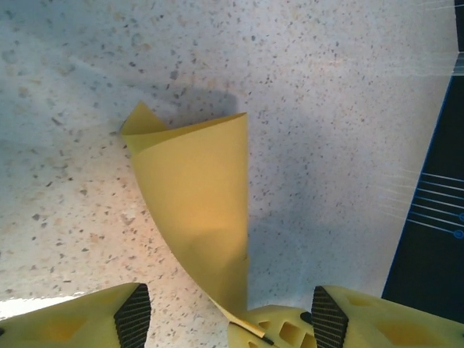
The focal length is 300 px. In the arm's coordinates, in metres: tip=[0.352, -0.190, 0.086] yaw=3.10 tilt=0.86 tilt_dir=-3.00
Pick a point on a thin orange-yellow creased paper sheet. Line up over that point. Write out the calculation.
Thin orange-yellow creased paper sheet: pixel (191, 168)
Spot straight below the gripper: (110, 225)
Gap right in the image ≈ 0.041 m
Gap up in the image ≈ 0.022 m
Image right, in the arm's axes = (cos(yaw), sin(yaw)) = (cos(3.10), sin(3.10)) = (-0.999, 0.042)
Image up, in the arm's axes = (-sin(yaw), cos(yaw)) = (-0.042, -0.999)
Move = gap right × image right + gap up × image up = 0.041 × (-0.999, 0.042) + 0.022 × (-0.042, -0.999) = (-0.042, -0.020) m
Target = tip + move = (0.352, -0.190) + (-0.042, -0.020) = (0.310, -0.210) m
Distance to move = √((-0.042)² + (-0.020)²) = 0.047 m
Lined up already (within 0.02 m)? 0.047 ≥ 0.02, so no
